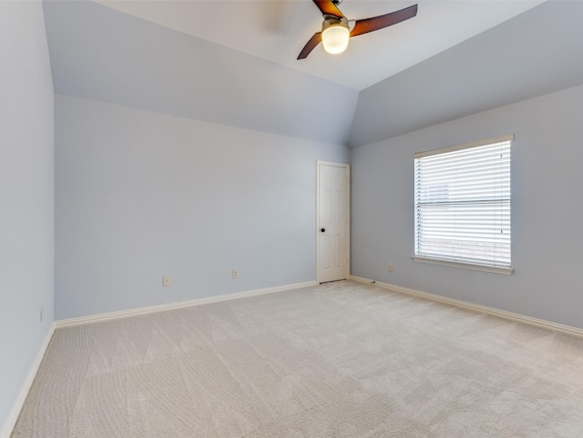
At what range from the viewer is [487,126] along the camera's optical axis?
3.36 m

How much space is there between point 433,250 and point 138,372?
150 inches

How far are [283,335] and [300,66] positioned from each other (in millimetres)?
3194

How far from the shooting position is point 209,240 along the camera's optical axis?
3.86 m

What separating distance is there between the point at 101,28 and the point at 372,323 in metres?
4.03

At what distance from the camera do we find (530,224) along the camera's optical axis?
118 inches

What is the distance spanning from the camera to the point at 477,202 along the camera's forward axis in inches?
136

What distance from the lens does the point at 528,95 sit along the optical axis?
2.98 meters

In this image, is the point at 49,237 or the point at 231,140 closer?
the point at 49,237

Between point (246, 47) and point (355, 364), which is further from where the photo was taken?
point (246, 47)

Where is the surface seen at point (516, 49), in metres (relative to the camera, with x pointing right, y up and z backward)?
(2.23, 1.67, -2.70)

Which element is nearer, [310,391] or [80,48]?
[310,391]

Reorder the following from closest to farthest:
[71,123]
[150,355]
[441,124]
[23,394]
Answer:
[23,394] < [150,355] < [71,123] < [441,124]

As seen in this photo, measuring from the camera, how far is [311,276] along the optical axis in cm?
477

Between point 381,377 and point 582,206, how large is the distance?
8.60ft

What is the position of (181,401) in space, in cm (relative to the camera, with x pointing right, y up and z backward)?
(-70, -117, -177)

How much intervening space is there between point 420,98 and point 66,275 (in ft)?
15.7

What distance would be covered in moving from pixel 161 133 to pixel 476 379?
4.06 m

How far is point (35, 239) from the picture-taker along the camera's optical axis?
7.17 feet

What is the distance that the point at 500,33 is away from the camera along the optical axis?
2.65 meters

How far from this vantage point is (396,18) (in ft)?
7.01

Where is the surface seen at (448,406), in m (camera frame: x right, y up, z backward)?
(0.98, -1.17, -1.70)

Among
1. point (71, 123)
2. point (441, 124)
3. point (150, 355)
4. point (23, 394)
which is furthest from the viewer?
point (441, 124)
